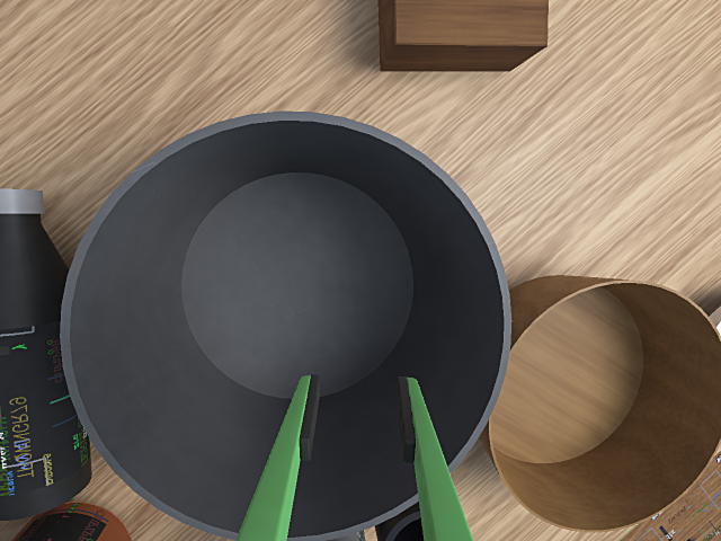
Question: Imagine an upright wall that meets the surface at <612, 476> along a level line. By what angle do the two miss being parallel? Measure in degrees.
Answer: 6

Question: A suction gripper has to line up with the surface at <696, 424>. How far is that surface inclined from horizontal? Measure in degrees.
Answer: 84

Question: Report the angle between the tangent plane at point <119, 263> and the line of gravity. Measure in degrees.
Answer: 2

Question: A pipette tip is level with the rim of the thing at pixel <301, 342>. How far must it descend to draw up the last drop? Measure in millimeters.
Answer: 120

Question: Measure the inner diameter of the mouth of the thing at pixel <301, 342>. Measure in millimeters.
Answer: 172

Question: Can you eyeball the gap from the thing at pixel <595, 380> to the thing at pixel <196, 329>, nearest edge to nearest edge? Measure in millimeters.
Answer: 32

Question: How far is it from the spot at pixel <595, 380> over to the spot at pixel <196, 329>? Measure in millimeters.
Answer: 297

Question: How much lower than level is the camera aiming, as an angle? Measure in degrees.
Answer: 79

